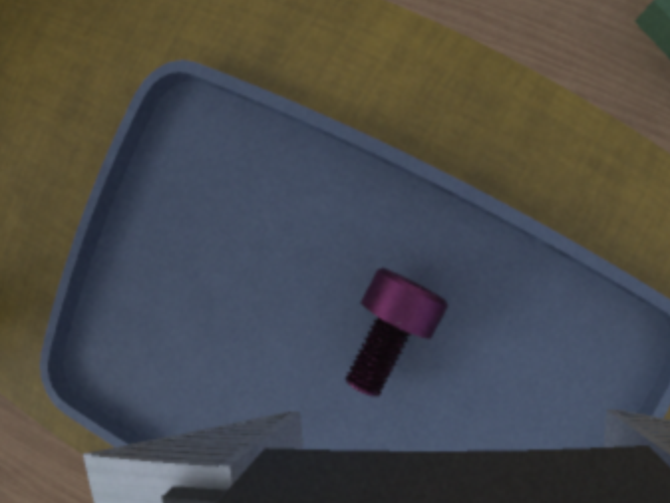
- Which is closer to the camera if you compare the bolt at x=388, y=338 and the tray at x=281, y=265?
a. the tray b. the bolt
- b
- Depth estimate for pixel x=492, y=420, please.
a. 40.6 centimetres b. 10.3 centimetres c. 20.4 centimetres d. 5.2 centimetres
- c
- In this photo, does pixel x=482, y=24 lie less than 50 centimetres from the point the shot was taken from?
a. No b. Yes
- b
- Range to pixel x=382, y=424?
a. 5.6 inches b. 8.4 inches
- b
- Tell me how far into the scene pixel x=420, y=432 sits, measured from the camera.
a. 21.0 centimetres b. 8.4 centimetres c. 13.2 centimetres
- a
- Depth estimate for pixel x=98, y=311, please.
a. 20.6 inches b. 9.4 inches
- b
